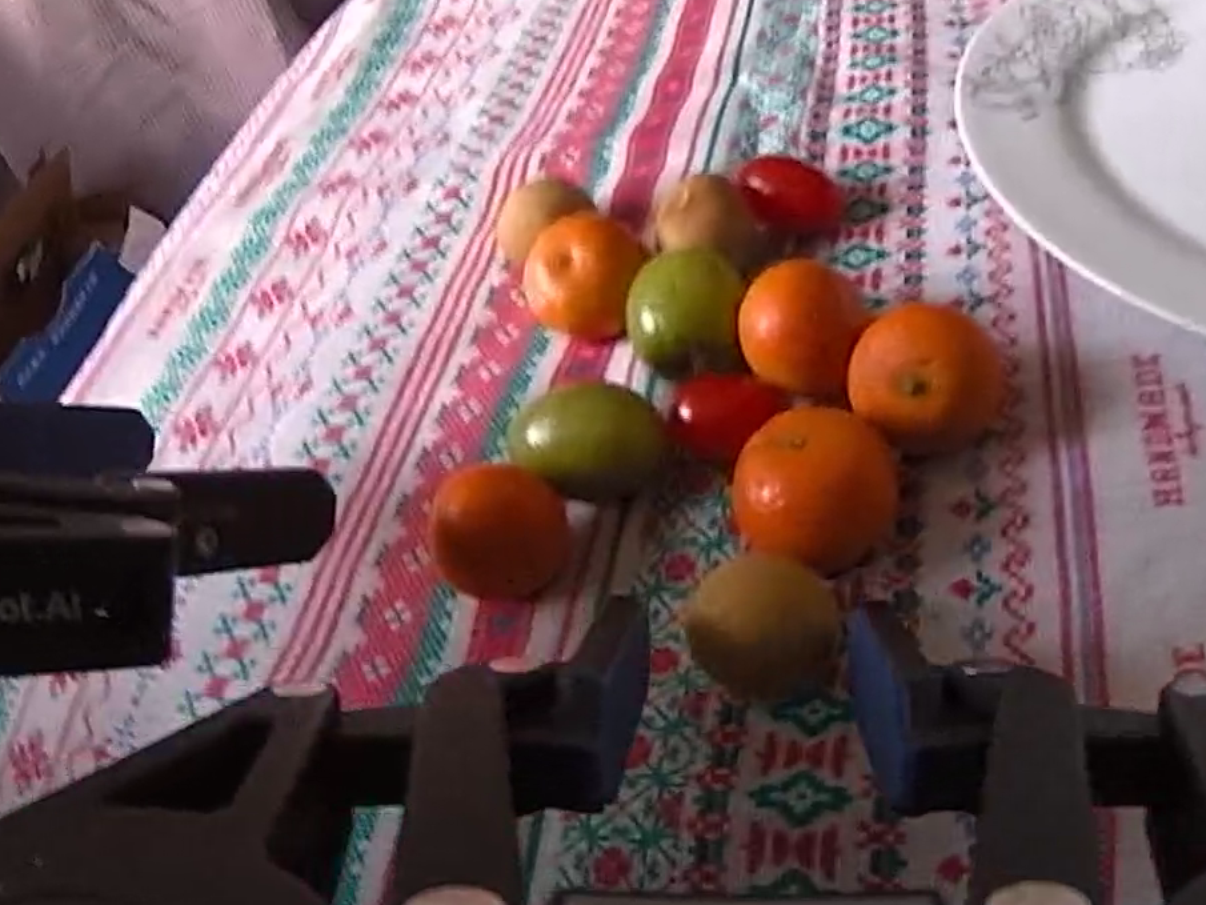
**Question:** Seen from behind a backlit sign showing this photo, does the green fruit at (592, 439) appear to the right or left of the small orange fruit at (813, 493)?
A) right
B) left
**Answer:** A

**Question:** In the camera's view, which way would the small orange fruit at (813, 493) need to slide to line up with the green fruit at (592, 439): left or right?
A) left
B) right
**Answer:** A

